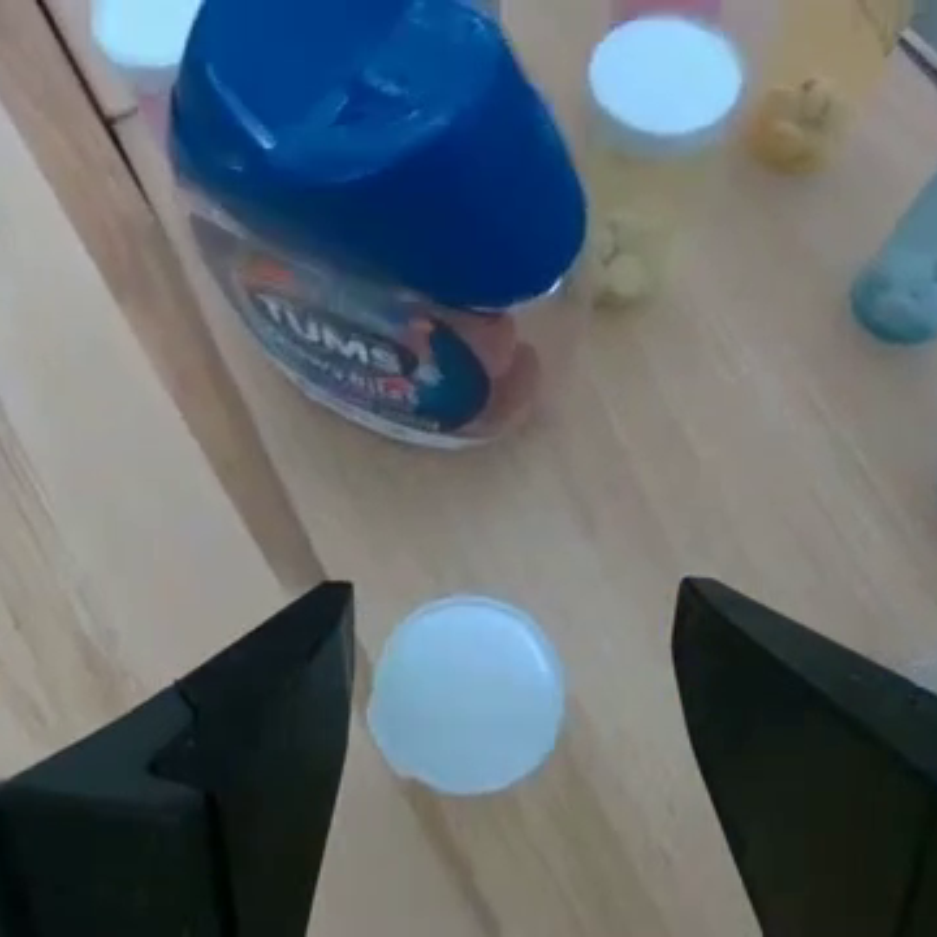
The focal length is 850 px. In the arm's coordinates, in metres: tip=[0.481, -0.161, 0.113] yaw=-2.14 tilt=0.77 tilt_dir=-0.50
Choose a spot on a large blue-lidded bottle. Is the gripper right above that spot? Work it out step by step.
Large blue-lidded bottle: at (368, 152)
Going straight down, the gripper lands at: (516, 730)
Error right in the image ≈ -0.018 m
Error up in the image ≈ 0.055 m
Image right, in the arm's axes = (cos(yaw), sin(yaw)) = (cos(-2.14), sin(-2.14)) = (-0.539, -0.842)
Image up, in the arm's axes = (-sin(yaw), cos(yaw)) = (0.842, -0.539)
Move = error right * image right + error up * image up = -0.018 * (-0.539, -0.842) + 0.055 * (0.842, -0.539) = (0.056, -0.014) m
Target = tip + move = (0.481, -0.161) + (0.056, -0.014) = (0.537, -0.175) m
Distance to move = sqrt(0.056^2 + (-0.014)^2) = 0.058 m
Lined up (within 0.02 m)? 0.058 >= 0.02, so no
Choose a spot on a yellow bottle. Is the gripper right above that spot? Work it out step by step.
Yellow bottle: at (802, 105)
Going straight down, the gripper lands at: (516, 730)
Error right in the image ≈ 0.073 m
Error up in the image ≈ 0.136 m
Image right, in the arm's axes = (cos(yaw), sin(yaw)) = (cos(-2.14), sin(-2.14)) = (-0.539, -0.842)
Image up, in the arm's axes = (-sin(yaw), cos(yaw)) = (0.842, -0.539)
Move = error right * image right + error up * image up = 0.073 * (-0.539, -0.842) + 0.136 * (0.842, -0.539) = (0.075, -0.135) m
Target = tip + move = (0.481, -0.161) + (0.075, -0.135) = (0.556, -0.296) m
Distance to move = sqrt(0.075^2 + (-0.135)^2) = 0.154 m
Lined up (within 0.02 m)? 0.154 >= 0.02, so no
